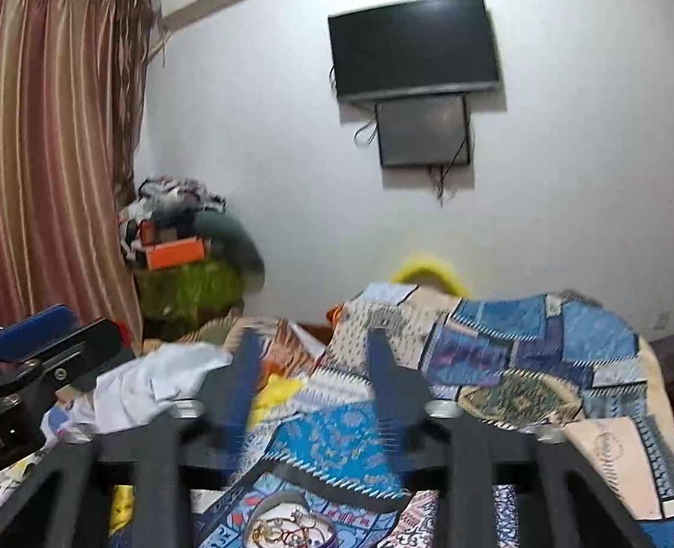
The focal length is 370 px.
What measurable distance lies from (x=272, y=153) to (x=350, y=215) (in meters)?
0.525

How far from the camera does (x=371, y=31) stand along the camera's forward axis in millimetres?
1370

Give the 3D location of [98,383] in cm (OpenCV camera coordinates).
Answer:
(-68.3, 33.2, 87.3)

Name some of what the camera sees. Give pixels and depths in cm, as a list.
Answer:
- jewelry (285, 529): 33.2 cm
- bed (528, 391): 57.8 cm

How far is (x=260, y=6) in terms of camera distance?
62.03 inches

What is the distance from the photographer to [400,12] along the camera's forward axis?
129.5cm

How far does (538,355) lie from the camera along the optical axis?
735mm

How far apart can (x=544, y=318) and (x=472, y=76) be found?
1.014 m

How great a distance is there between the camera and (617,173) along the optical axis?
1.204m

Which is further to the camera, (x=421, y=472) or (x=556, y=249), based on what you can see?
(x=556, y=249)

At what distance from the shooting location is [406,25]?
1.307 metres

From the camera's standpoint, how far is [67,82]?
143.9 cm

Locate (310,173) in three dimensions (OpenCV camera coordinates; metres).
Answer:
(-0.126, -0.494, 1.756)

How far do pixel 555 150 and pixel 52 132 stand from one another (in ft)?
8.047

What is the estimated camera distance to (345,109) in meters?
1.600

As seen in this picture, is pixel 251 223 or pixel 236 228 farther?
pixel 251 223

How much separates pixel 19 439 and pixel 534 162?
5.480ft

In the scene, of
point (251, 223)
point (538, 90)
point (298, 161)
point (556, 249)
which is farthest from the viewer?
point (251, 223)
